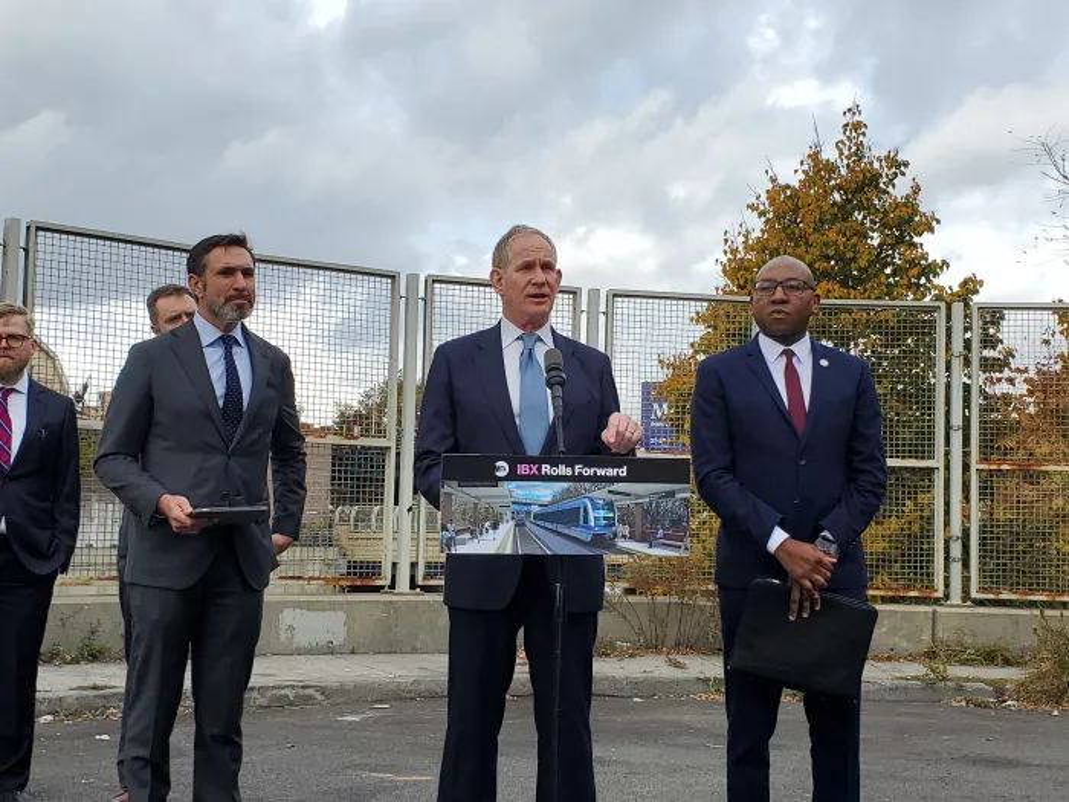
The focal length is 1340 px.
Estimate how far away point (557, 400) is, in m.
4.29
